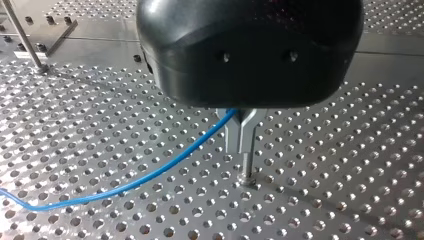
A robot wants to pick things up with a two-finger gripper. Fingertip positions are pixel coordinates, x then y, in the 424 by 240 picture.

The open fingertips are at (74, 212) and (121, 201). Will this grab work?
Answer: No

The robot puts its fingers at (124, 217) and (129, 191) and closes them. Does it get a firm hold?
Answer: Yes

